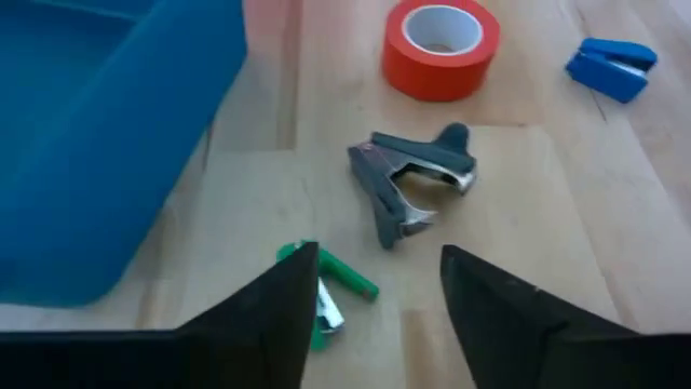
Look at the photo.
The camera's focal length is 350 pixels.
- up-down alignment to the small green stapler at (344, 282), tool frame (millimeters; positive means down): 25
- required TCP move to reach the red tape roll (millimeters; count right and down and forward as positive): 43, -74, 124
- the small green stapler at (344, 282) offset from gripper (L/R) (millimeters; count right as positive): -12
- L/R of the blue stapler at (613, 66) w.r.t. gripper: right
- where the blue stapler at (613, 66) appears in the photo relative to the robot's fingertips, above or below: above
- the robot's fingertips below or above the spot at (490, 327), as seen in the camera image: above
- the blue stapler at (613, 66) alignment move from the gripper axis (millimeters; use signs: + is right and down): 132, -58
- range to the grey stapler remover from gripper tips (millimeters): 45
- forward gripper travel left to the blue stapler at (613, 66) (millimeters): 102
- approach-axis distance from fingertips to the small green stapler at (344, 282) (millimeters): 25
